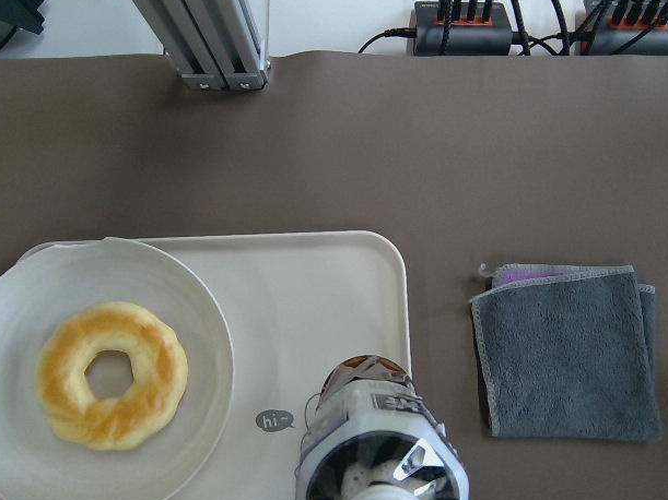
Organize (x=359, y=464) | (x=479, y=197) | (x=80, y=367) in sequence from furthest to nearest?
(x=479, y=197) > (x=80, y=367) > (x=359, y=464)

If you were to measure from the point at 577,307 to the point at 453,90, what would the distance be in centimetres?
19.8

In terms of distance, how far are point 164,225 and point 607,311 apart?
347 mm

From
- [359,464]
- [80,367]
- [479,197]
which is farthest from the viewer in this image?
[479,197]

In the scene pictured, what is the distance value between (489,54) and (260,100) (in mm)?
241

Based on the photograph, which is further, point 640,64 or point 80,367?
point 640,64

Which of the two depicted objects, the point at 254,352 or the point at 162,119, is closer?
the point at 254,352

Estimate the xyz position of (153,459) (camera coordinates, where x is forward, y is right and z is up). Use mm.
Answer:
(374, -133, -154)

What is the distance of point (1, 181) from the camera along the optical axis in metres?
0.417

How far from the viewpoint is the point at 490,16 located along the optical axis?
50.3 cm

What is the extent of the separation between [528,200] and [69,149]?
0.375 meters

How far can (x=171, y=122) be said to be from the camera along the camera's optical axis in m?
0.418

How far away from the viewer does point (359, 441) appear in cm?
17.8

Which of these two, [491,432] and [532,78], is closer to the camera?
[491,432]

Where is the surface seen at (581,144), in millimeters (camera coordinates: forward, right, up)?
(403, 198, 85)

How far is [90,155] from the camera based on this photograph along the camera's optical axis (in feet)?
1.368

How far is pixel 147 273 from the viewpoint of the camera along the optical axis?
0.384 metres

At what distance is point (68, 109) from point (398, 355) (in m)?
0.337

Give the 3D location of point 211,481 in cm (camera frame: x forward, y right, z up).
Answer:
(37.6, -9.1, -17.3)

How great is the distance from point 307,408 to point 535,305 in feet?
0.616

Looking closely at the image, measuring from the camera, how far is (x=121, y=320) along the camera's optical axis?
0.360 metres

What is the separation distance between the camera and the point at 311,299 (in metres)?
0.392

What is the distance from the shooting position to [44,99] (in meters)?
0.426
